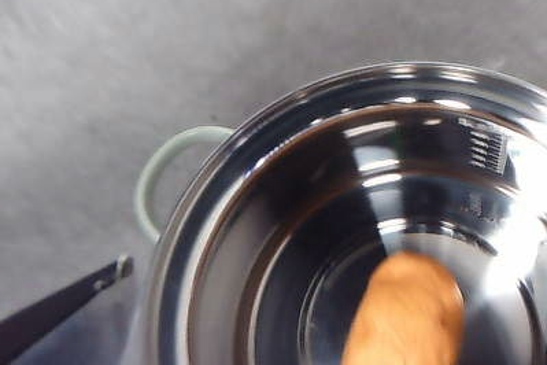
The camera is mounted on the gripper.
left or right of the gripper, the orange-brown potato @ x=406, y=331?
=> Right
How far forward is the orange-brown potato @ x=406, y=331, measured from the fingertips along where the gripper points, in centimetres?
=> Roughly 12 centimetres
